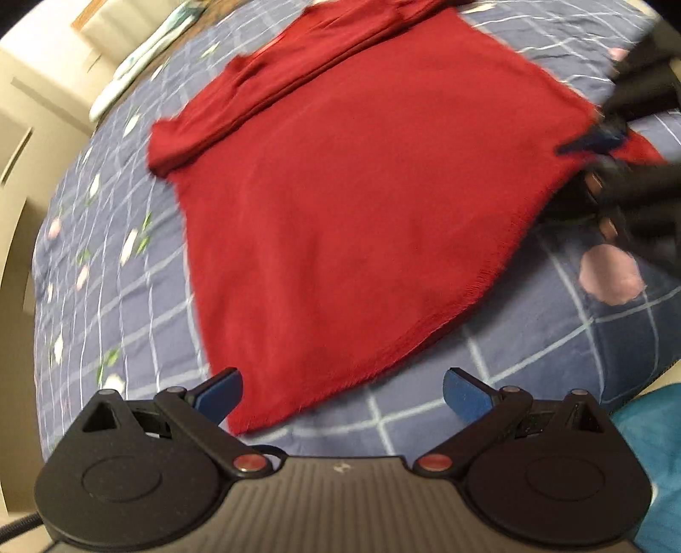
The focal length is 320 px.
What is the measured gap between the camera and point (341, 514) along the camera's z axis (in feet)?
0.152

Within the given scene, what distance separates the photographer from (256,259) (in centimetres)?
24.0

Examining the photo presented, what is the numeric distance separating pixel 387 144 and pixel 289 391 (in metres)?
0.194

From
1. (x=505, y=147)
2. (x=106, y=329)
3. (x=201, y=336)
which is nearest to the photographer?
(x=505, y=147)

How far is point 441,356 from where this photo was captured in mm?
177

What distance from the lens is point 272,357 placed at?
0.705 ft

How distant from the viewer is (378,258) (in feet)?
0.670

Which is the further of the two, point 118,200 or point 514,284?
point 118,200

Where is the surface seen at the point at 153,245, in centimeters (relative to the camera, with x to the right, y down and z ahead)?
(-22.7, -6.0, 32.5)

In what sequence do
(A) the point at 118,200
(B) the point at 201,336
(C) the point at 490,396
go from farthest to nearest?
(A) the point at 118,200 > (B) the point at 201,336 > (C) the point at 490,396

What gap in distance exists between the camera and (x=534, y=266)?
16.5cm

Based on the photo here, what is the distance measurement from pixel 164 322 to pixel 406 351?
241 millimetres

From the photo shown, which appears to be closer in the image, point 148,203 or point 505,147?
point 505,147

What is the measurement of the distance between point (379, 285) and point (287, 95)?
0.251 meters

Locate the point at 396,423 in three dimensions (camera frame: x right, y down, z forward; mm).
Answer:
(32, 77, 179)

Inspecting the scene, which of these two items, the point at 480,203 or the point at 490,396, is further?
the point at 480,203

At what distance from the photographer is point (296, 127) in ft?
0.859

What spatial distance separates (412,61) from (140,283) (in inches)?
15.14

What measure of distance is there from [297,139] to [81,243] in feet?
1.739

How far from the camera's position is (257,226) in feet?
0.806

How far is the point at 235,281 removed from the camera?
24.6cm

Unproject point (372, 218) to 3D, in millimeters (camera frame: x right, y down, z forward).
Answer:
(20, -53, 212)

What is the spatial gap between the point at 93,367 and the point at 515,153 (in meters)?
0.531
